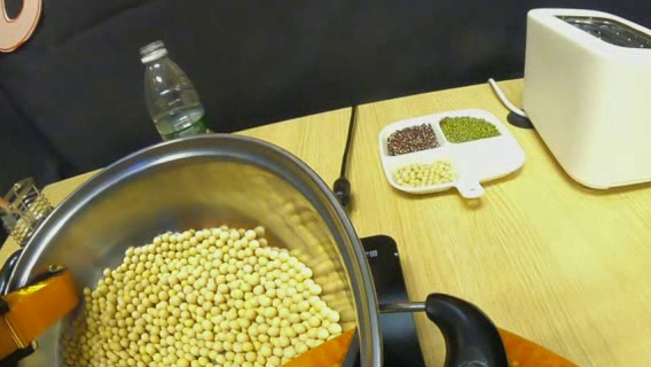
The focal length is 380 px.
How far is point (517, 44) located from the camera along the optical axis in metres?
0.54

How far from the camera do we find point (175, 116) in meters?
0.39

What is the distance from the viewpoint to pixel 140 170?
0.22m

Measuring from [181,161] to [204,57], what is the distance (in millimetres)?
460

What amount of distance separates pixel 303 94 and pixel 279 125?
87 millimetres

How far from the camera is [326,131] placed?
0.53m

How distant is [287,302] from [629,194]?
1.006ft

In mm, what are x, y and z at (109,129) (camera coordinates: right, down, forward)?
(-469, -120, 667)

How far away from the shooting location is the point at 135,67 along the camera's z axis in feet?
1.93

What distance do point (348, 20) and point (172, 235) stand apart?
1.557ft

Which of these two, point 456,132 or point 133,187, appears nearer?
point 133,187

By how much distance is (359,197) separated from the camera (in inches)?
14.75

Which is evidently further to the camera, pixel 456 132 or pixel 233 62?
pixel 233 62

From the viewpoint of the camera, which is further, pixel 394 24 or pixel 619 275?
pixel 394 24

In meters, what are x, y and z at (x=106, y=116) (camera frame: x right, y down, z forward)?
(-0.468, -0.145, 0.646)

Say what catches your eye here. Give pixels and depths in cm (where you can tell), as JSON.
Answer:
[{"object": "pot", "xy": [185, 193], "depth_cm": 23.1}, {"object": "black cable", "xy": [346, 153]}, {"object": "black induction cooktop", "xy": [383, 262], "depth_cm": 23.4}, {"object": "white toaster", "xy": [609, 95], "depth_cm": 20.7}]

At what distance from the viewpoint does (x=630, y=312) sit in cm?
16.7

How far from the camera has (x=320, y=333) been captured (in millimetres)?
168
